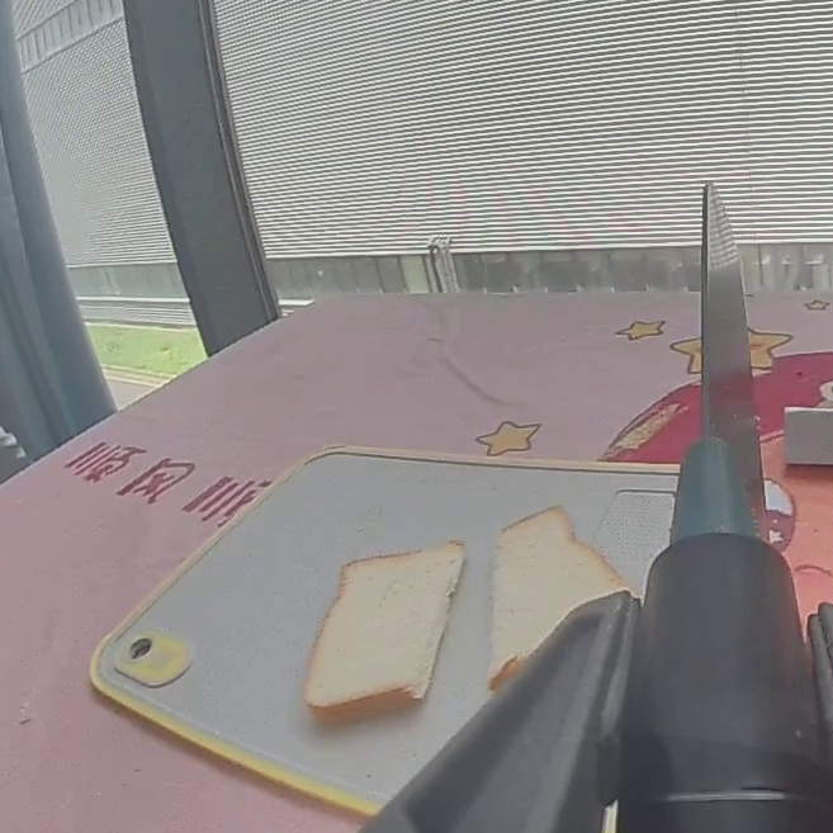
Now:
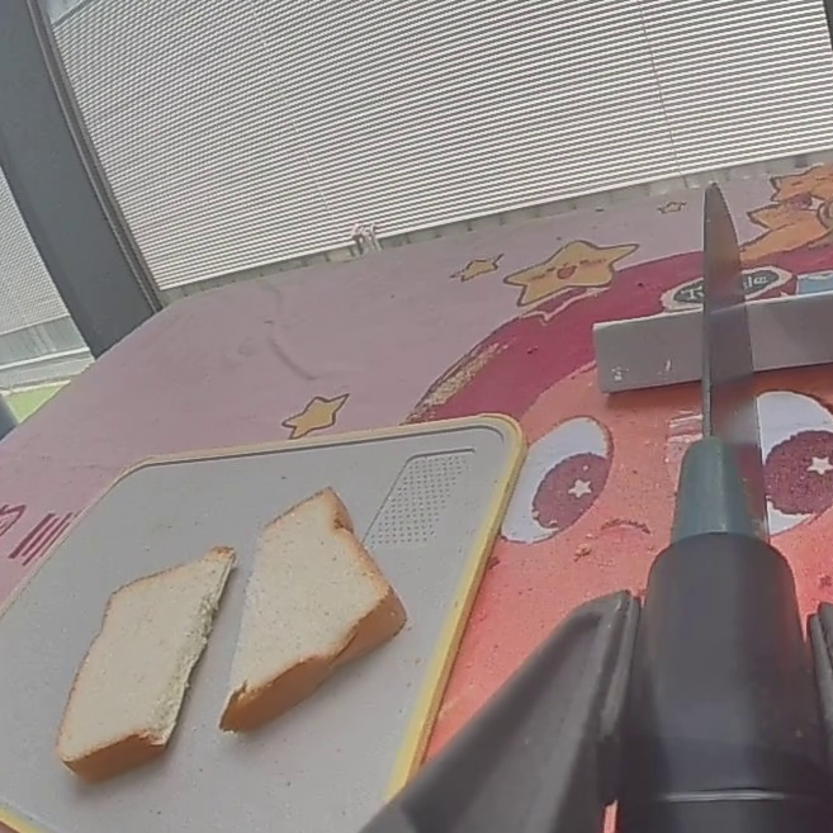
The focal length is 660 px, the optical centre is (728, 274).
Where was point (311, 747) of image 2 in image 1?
hidden
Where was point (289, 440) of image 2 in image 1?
[490, 456]
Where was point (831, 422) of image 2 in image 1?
out of view
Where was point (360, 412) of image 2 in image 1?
[556, 443]
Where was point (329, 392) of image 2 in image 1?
[518, 419]
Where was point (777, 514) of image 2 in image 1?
out of view
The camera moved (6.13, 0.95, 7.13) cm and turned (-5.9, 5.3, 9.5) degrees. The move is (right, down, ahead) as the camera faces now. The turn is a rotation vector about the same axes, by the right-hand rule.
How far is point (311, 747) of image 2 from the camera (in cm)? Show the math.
Match in image 1: hidden, so can't triangulate
Estimated depth ≈ 13.3 cm
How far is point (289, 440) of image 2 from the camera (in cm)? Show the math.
Match in image 1: (490, 456)
Lens distortion: too large to triangulate
Estimated depth ≈ 27.8 cm
